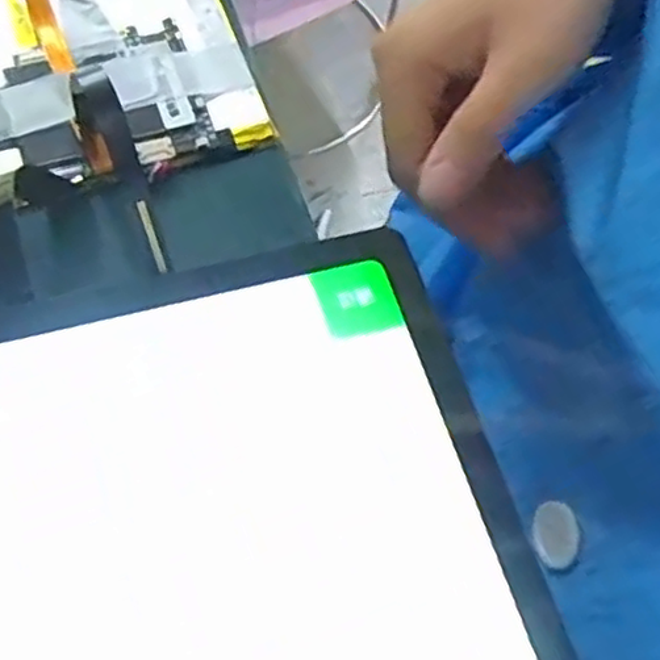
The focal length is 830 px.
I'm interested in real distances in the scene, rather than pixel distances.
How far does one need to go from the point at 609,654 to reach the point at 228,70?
0.208 meters

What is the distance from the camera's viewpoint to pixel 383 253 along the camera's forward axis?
0.225m

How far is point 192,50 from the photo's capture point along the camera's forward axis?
0.901 ft

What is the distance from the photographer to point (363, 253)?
0.224 metres

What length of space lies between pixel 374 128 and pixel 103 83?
0.937 meters

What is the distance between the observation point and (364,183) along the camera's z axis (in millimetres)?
1137

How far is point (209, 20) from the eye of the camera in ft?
0.922

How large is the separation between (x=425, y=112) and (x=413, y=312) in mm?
69

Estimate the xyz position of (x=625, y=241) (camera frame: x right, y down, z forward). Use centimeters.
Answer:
(7.9, -2.5, 22.7)

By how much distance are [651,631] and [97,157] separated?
0.668ft

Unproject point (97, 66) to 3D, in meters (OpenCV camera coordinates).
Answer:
(-0.077, -0.087, 0.263)

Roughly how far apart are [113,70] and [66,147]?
3.3cm

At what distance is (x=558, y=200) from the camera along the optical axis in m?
0.265

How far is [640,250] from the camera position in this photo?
0.730 ft

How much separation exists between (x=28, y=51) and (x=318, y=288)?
136mm

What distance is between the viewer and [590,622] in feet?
0.834

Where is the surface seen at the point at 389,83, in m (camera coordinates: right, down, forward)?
(0.019, -0.077, 0.255)

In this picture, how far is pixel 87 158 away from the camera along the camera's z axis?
0.822 feet
